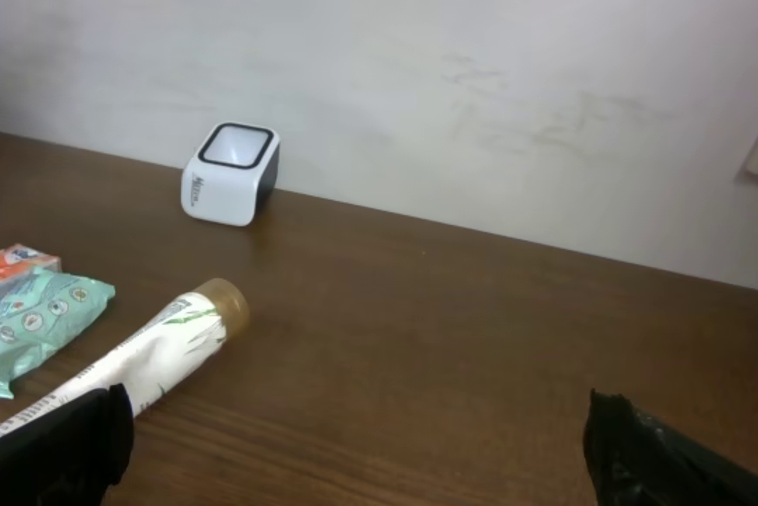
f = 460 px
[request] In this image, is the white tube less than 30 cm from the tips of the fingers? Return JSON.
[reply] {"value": true}
